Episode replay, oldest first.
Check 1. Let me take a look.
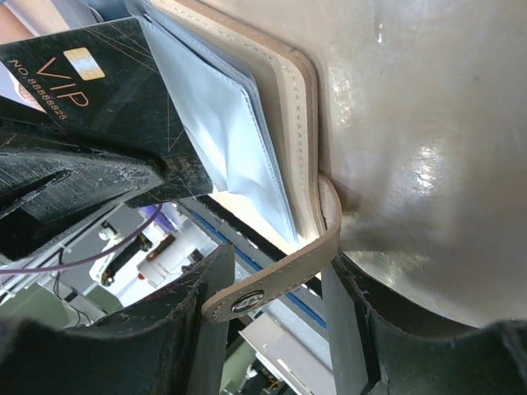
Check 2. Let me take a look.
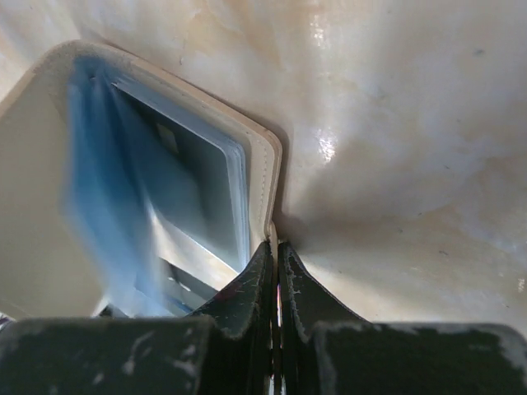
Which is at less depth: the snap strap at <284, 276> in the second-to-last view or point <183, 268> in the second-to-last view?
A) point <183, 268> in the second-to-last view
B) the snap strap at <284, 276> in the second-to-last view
B
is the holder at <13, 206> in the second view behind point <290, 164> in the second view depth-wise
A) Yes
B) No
A
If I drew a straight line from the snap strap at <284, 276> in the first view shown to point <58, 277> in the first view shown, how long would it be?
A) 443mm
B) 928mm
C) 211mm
B
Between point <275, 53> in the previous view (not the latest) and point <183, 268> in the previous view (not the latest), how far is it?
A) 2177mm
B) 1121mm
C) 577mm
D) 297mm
B
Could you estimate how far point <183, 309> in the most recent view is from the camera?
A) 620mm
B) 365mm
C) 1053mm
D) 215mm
B
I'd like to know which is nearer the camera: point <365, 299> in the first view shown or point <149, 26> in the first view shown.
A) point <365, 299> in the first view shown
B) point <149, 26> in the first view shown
A
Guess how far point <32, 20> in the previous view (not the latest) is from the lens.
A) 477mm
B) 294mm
B
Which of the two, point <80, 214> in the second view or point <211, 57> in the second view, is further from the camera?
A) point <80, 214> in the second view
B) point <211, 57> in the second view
A
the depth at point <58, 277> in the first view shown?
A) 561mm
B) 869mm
B
